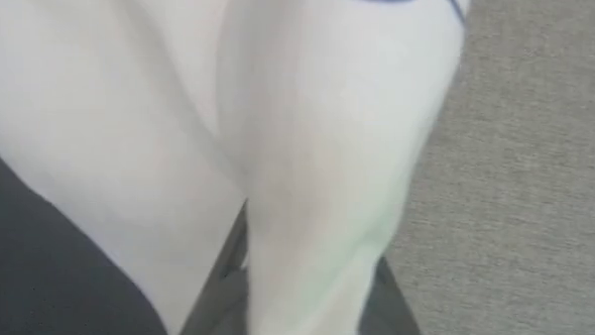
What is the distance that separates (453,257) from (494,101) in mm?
58

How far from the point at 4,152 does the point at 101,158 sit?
3.4cm

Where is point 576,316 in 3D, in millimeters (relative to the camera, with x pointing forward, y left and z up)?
(168, -94, -50)

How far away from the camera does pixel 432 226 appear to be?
168 millimetres

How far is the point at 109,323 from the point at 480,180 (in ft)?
0.43

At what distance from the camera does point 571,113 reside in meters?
0.18

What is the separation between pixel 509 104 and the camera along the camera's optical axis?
18.0cm

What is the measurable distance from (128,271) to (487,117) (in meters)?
0.13

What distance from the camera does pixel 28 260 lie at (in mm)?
153

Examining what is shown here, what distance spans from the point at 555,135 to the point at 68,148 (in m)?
0.17

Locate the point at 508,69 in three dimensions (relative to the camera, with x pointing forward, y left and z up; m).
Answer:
(0.183, -0.078, 0.036)

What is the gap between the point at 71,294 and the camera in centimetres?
15.2

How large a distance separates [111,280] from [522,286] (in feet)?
0.44

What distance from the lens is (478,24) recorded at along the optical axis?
0.613ft

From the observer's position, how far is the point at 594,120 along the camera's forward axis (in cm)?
18.2

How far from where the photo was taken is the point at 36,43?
5.96 inches

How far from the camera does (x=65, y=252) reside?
0.504ft

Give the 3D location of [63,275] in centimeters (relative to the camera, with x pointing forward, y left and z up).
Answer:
(15.2, 7.3, -3.4)
